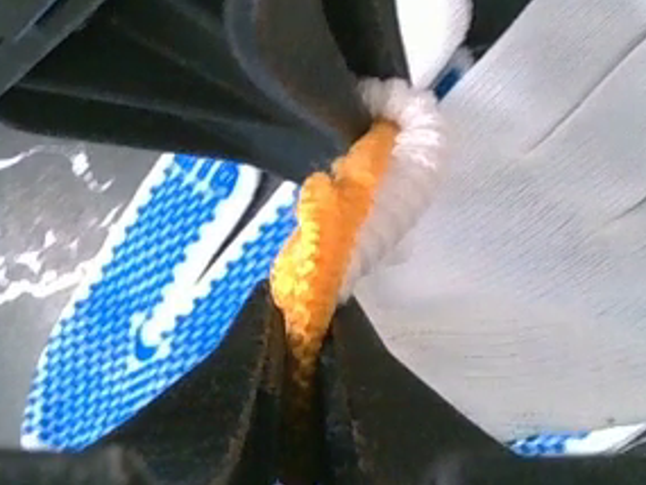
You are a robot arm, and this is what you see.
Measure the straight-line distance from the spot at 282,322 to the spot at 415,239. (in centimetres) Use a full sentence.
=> Taking depth into account, the spot at 282,322 and the spot at 415,239 are 11.5 cm apart.
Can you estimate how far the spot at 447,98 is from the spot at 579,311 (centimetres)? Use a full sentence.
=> Measured in 3D, the distance from the spot at 579,311 to the spot at 447,98 is 6.5 cm.
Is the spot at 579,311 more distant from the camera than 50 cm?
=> no
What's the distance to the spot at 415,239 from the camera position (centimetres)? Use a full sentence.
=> The estimated depth of the spot at 415,239 from the camera is 23.1 cm.
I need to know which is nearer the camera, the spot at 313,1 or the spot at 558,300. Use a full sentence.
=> In the comparison between the spot at 313,1 and the spot at 558,300, the closer to the camera is the spot at 313,1.
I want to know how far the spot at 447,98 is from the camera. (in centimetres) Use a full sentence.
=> The distance from the camera to the spot at 447,98 is 23.7 cm.
